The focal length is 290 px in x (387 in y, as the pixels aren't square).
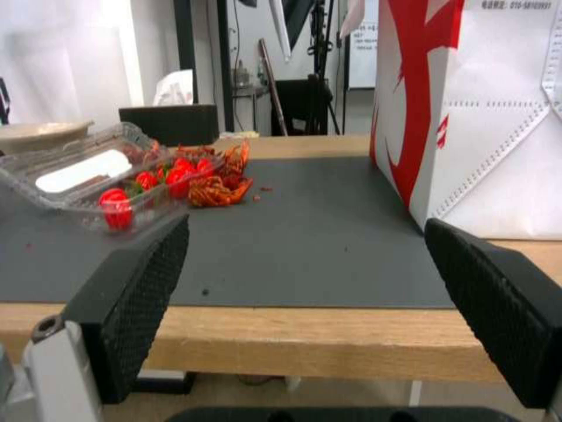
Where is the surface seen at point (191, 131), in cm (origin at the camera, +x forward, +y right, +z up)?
(73.3, -23.8, 15.6)

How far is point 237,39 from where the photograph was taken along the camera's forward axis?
2677 millimetres

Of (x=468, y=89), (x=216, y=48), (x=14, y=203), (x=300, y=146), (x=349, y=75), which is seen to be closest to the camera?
(x=468, y=89)

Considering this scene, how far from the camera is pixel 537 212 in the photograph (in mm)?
265

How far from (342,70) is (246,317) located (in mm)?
2624

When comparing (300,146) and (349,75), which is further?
(349,75)

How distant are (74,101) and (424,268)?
978 millimetres

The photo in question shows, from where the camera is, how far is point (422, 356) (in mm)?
176

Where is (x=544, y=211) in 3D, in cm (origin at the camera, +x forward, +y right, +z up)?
(26.4, 24.1, 0.0)

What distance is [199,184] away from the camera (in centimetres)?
37.2

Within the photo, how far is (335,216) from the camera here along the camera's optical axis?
0.333 metres

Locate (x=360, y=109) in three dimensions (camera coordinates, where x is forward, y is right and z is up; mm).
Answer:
(2727, 739, 733)

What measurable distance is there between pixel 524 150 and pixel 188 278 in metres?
0.310

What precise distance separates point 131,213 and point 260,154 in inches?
13.49

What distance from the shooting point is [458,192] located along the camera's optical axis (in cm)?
26.7

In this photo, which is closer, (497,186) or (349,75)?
(497,186)

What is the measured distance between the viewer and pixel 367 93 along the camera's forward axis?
267.1 centimetres

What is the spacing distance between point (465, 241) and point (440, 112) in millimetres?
189

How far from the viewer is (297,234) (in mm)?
302

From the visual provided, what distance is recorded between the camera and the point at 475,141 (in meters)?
0.256

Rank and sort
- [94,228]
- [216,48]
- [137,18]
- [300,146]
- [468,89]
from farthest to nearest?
1. [216,48]
2. [137,18]
3. [300,146]
4. [94,228]
5. [468,89]

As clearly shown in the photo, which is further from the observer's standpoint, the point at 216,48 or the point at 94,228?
the point at 216,48

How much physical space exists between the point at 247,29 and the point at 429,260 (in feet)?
9.307
